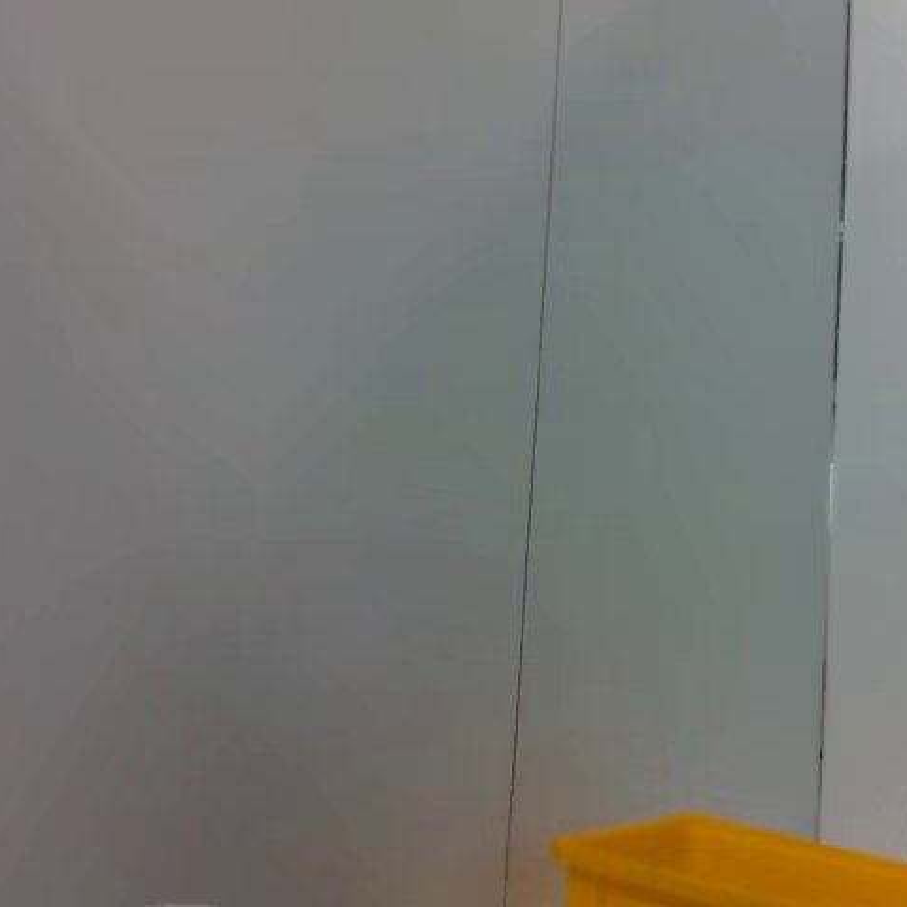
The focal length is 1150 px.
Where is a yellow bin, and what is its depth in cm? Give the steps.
Pixel: (641, 879)
Endpoints: (560, 860), (892, 860)
Apparent size = 892 - 560 = 332 px
Actual size ~ 18.9 cm
Depth = focal length * actual size / apparent size = 1150 * 18.9 / 332 = 65.5 cm
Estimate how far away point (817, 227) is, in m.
1.03
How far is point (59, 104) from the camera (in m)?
0.50
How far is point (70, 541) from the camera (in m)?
0.50
